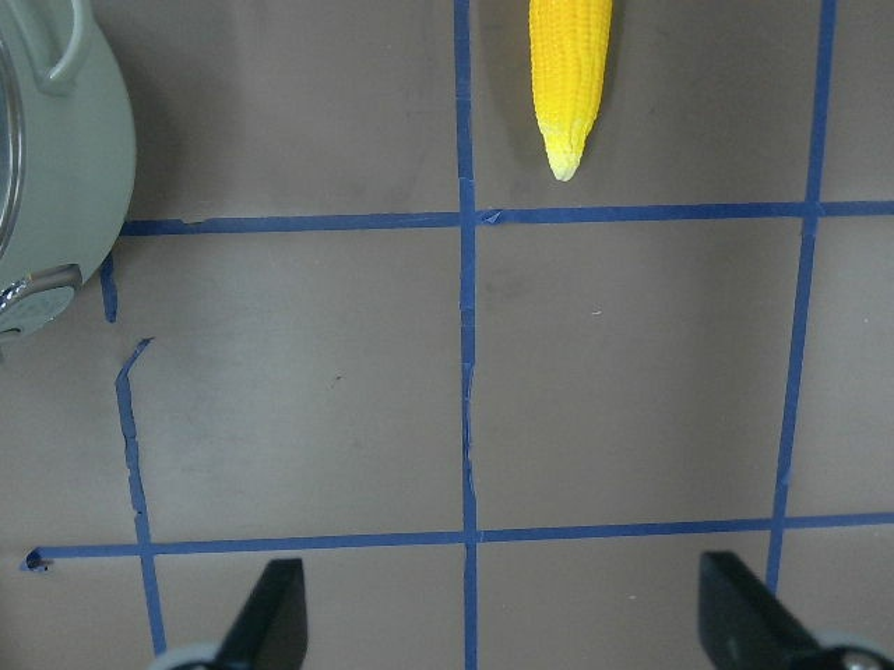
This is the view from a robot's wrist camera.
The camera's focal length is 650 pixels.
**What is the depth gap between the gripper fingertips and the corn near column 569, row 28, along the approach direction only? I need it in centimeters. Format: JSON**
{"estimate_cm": 22.9}

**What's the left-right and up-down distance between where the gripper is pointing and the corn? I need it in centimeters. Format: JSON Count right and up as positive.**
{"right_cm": 5.5, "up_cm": 21.4}

